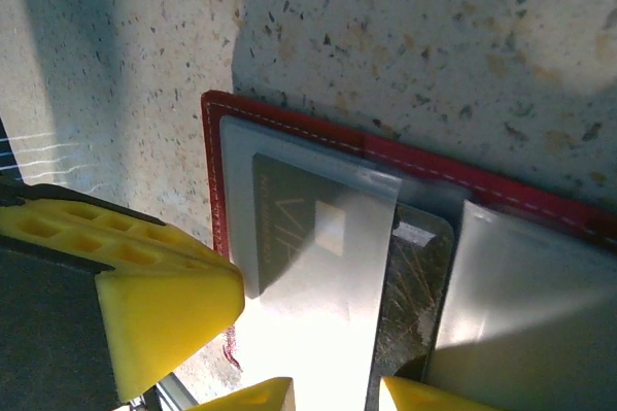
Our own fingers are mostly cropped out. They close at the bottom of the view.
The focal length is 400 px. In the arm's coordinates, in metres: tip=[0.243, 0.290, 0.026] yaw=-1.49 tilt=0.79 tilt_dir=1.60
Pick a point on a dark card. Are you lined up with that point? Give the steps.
Dark card: at (407, 326)
Spot straight below the gripper: (366, 375)
Gap right in the image: about 0.012 m
Gap up in the image: about 0.020 m
Image right, in the arm's axes = (cos(yaw), sin(yaw)) = (cos(-1.49), sin(-1.49)) = (0.081, -0.997)
Image up, in the arm's axes = (-sin(yaw), cos(yaw)) = (0.997, 0.081)
Move = gap right * image right + gap up * image up = 0.012 * (0.081, -0.997) + 0.020 * (0.997, 0.081) = (0.021, -0.010) m
Goal = tip + move = (0.243, 0.290) + (0.021, -0.010) = (0.264, 0.280) m
Distance to move = sqrt(0.021^2 + (-0.010)^2) = 0.023 m
Lined up (within 0.02 m)? 0.023 >= 0.02, so no
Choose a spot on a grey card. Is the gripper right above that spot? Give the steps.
Grey card: at (310, 229)
Spot straight below the gripper: (366, 375)
Gap right in the image: about -0.016 m
Gap up in the image: about 0.034 m
Image right, in the arm's axes = (cos(yaw), sin(yaw)) = (cos(-1.49), sin(-1.49)) = (0.081, -0.997)
Image up, in the arm's axes = (-sin(yaw), cos(yaw)) = (0.997, 0.081)
Move = gap right * image right + gap up * image up = -0.016 * (0.081, -0.997) + 0.034 * (0.997, 0.081) = (0.033, 0.019) m
Goal = tip + move = (0.243, 0.290) + (0.033, 0.019) = (0.276, 0.309) m
Distance to move = sqrt(0.033^2 + 0.019^2) = 0.038 m
Lined up (within 0.02 m)? 0.038 >= 0.02, so no
